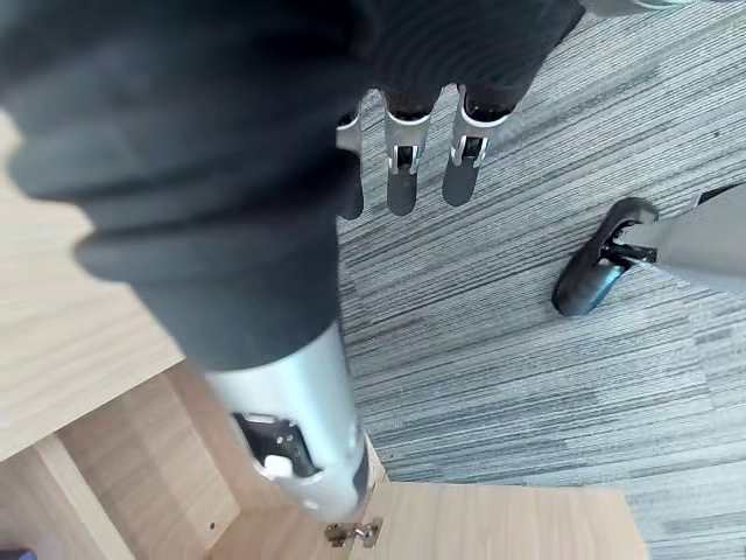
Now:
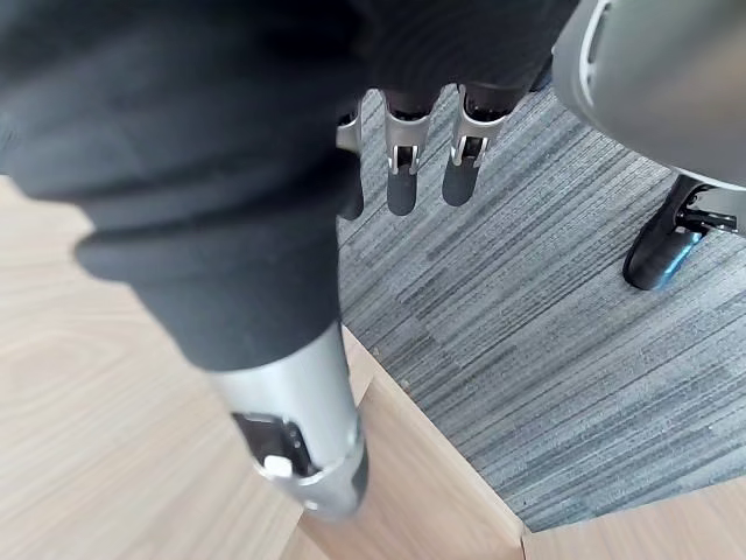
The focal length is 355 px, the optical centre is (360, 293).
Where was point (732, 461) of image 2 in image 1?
[575, 476]
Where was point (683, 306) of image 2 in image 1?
[578, 327]
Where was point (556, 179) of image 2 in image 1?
[506, 171]
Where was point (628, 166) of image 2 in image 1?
[575, 180]
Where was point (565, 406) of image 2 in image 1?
[450, 384]
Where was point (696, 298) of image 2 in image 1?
[591, 323]
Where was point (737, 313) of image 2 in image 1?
[623, 349]
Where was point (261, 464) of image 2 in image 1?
on the gripper
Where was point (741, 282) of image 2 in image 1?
[637, 323]
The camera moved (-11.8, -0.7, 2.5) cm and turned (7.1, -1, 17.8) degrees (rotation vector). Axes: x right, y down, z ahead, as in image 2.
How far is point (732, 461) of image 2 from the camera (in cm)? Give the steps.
Same point in image 1: (575, 476)
Lens distortion: too large to triangulate
Estimated depth ≈ 56.2 cm
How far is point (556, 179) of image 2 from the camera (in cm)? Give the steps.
Same point in image 1: (506, 171)
Lens distortion: small
With the camera's turn undone = (506, 171) rotated by (-7.1, 1, -17.8) degrees = (471, 179)
Shift in x = 471 - 556 = -85 px
Pixels from centre = 471 - 360 = 111 px
Depth = (focal length × move right - pixels from centre × move ahead) / shift = (355 × (-11.8) - 111 × 2.5) / (-85) = (-4189 - 277.5) / (-85) = -4466.5 / (-85) = 52.5 cm
